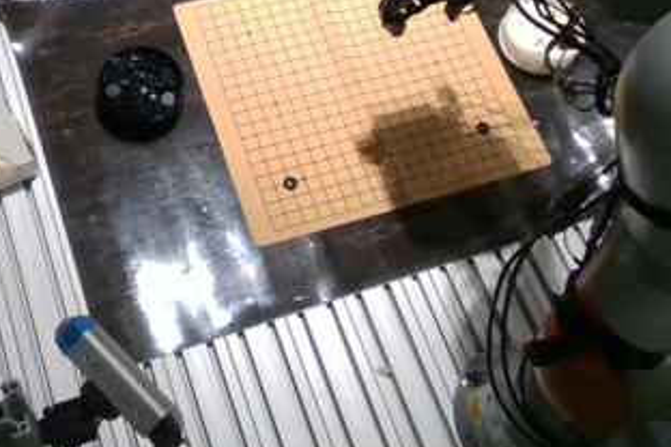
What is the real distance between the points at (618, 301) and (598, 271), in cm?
3.5
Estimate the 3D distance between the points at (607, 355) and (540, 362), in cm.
8.0
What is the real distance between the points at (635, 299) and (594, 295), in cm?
4.6
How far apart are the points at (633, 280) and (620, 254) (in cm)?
2.6
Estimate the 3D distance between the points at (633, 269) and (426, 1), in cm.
49.2
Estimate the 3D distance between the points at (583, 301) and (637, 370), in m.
0.078
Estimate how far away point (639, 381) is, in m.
0.921
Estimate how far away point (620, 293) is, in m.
0.901
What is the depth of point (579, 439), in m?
0.988
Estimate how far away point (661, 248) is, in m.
0.841
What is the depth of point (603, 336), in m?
0.920
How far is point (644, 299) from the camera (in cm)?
88.3
